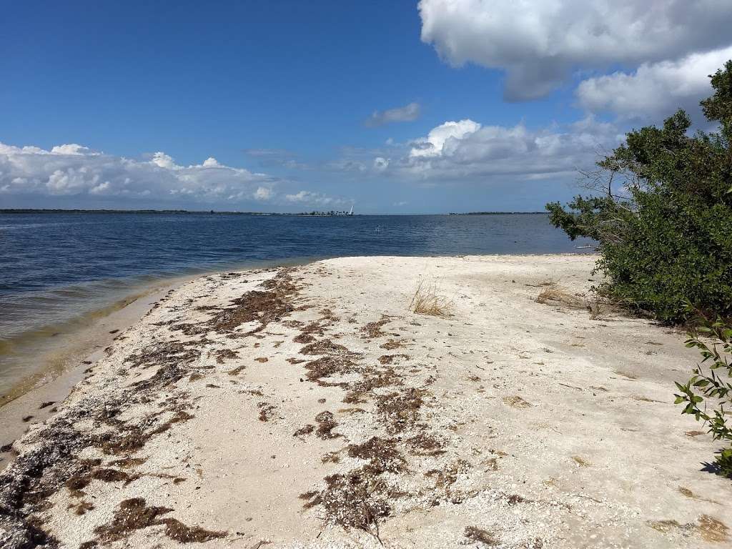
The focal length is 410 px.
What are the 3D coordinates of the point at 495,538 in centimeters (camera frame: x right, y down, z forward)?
(90, 183, 282)

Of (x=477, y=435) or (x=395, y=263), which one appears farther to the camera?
(x=395, y=263)

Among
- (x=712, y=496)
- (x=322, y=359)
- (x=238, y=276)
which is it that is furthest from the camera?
(x=238, y=276)

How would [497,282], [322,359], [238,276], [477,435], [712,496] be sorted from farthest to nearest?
[238,276] > [497,282] > [322,359] > [477,435] > [712,496]

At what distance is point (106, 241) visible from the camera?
112ft

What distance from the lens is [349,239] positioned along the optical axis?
43969 mm

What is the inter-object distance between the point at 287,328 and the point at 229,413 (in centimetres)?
327

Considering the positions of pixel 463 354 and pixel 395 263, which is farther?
pixel 395 263

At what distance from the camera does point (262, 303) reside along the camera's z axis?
10.5m

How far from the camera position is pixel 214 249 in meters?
29.9

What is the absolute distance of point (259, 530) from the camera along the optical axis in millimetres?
3121

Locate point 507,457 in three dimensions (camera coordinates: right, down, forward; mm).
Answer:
(1306, 1682, 3746)

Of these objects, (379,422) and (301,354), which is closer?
(379,422)

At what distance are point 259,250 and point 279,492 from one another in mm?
27503

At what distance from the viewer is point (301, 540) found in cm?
297

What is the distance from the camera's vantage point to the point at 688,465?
136 inches

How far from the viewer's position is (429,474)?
359cm

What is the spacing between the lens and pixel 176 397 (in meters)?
5.54

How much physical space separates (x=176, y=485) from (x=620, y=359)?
6.31 m

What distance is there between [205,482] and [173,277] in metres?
15.9

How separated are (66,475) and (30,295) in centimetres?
1220

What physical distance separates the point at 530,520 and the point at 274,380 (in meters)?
3.84

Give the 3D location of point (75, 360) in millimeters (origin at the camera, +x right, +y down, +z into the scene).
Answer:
(-5560, 1648, 7785)
